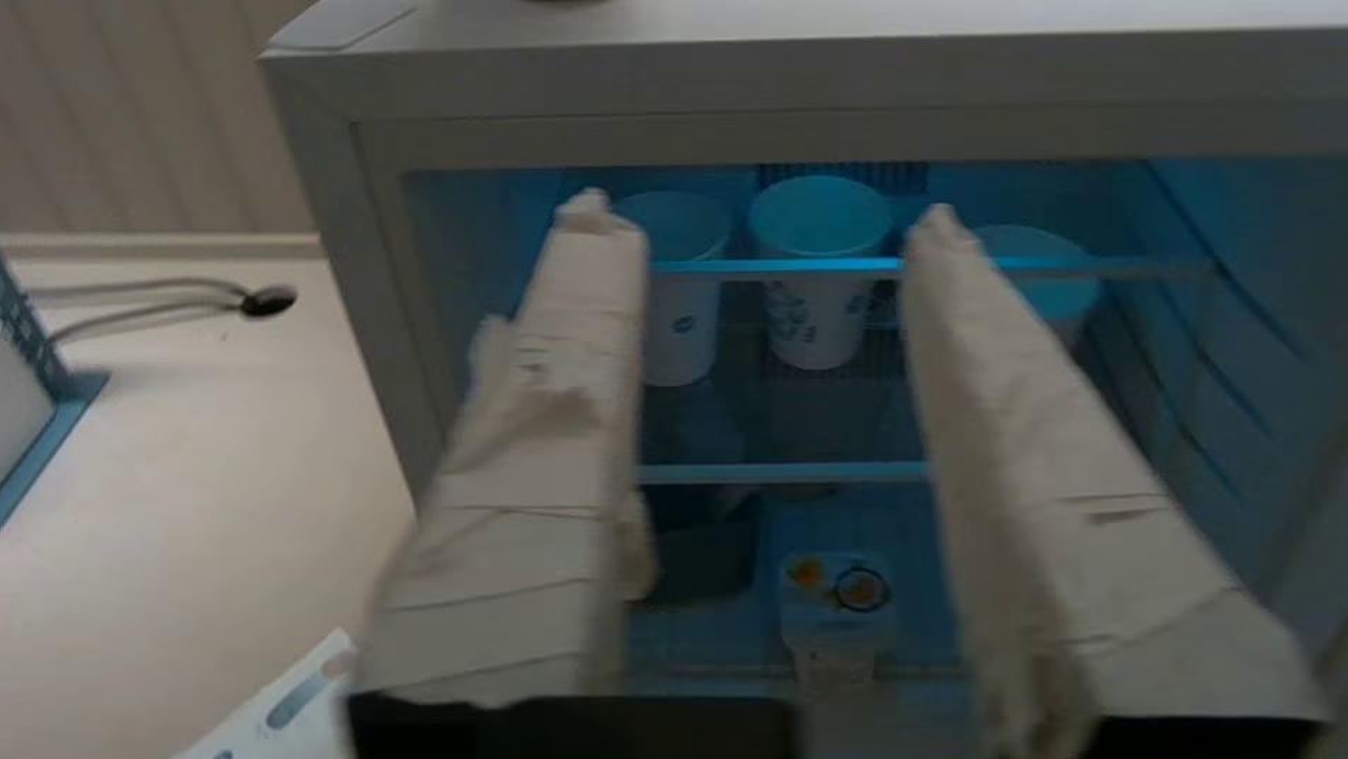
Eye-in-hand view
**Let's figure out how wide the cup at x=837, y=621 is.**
6.3 cm

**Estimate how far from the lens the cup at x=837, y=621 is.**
50.1 cm

